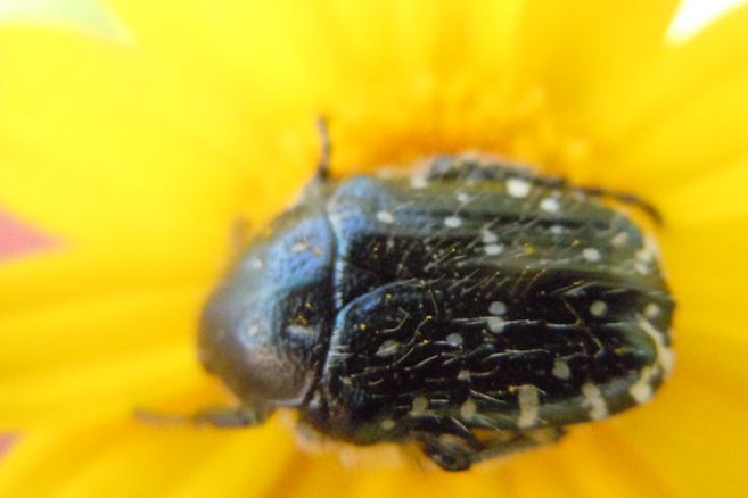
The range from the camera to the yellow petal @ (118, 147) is 4.0 centimetres.
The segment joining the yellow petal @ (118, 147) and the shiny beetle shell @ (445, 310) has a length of 1.0 centimetres.
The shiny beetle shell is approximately 0.7 centimetres in width.
